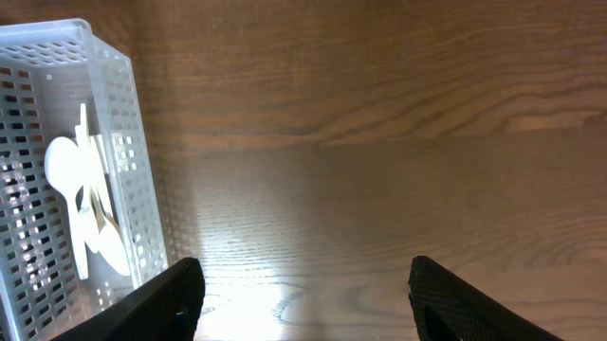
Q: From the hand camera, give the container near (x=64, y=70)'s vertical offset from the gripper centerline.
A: 3.1 centimeters up
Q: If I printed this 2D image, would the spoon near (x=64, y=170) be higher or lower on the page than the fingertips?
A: higher
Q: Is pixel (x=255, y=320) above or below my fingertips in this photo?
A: below
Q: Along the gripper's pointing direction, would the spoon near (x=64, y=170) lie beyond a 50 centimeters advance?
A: no
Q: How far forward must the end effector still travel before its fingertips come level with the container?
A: 27.5 centimeters
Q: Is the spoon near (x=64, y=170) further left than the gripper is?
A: yes
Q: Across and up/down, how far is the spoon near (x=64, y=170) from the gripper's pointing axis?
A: 26.6 centimeters left, then 7.2 centimeters down
